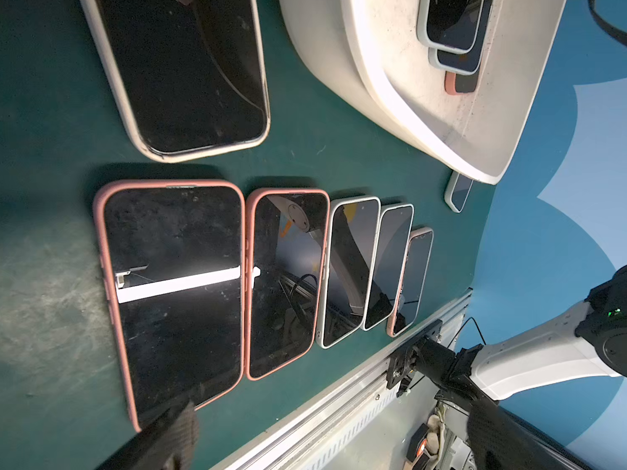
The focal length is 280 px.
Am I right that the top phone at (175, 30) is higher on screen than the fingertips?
Yes.

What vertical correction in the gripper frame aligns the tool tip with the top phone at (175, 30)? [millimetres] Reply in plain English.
The up/down move of the end effector in its own frame that lines it up with the top phone at (175, 30) is 112 millimetres up.

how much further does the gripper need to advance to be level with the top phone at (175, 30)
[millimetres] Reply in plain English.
The fingertips would draw level with the top phone at (175, 30) after a forward move of 95 millimetres.

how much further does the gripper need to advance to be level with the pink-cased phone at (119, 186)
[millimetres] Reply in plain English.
The fingertips would draw level with the pink-cased phone at (119, 186) after a forward move of 67 millimetres.

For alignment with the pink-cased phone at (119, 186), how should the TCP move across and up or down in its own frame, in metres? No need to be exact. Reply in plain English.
The alignment correction needed for the pink-cased phone at (119, 186) in the end effector's frame is 0.10 metres left and 0.05 metres up.

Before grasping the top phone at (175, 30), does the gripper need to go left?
Yes

